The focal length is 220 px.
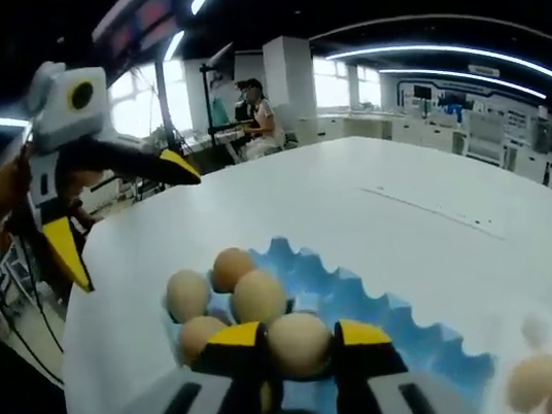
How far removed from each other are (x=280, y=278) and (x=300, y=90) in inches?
176.91

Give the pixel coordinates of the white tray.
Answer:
(544, 334)

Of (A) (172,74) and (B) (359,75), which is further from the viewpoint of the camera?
(B) (359,75)

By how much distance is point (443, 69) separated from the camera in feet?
12.017

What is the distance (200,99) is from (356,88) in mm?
4297

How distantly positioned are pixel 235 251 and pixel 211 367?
0.434 ft

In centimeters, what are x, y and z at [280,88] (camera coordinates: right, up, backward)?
(3.6, 238.4, -386.8)

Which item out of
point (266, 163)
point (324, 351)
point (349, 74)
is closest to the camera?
point (324, 351)

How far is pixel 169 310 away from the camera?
0.518ft

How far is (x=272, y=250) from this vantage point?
23.0 centimetres

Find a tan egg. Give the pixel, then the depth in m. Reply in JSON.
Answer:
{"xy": [299, 352], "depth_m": 0.092}

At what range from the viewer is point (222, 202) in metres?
0.440

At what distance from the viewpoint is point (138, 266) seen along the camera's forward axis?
27.3 centimetres

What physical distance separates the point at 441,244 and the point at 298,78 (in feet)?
14.719

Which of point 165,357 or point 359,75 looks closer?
point 165,357

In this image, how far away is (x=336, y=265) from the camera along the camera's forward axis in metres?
0.222

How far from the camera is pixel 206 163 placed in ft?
6.901

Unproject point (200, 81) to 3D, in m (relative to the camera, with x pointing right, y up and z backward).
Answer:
(-1.659, 2.657, -3.844)

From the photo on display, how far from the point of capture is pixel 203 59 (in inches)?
145.30

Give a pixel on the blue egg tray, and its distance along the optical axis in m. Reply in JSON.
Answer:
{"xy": [379, 303], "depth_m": 0.136}
